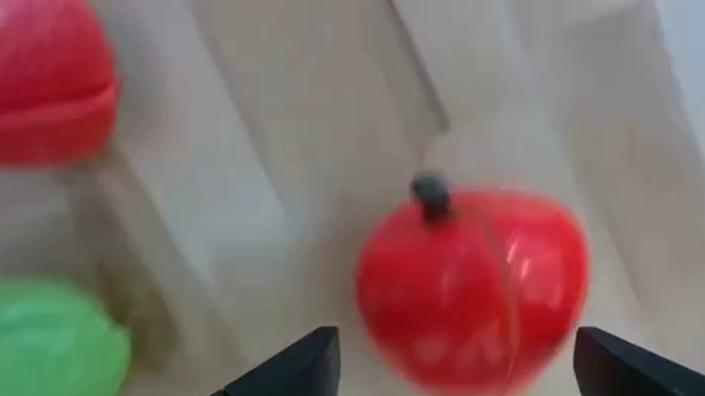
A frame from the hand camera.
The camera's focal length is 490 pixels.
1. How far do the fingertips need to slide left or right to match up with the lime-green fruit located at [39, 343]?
left 99 millimetres
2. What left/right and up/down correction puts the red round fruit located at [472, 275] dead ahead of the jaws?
left 1 millimetre, up 17 millimetres
